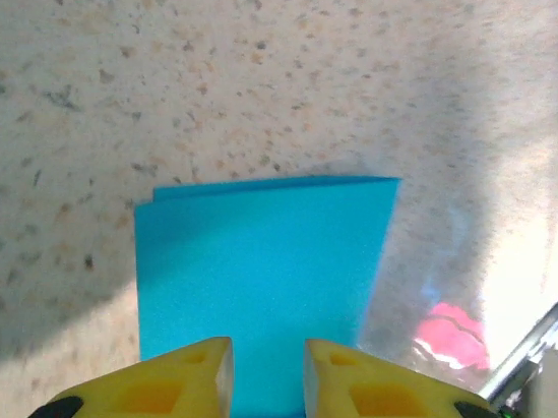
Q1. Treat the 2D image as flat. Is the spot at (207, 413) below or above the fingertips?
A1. below

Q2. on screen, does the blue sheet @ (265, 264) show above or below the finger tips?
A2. above

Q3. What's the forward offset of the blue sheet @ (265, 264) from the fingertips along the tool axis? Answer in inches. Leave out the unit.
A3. 1.6

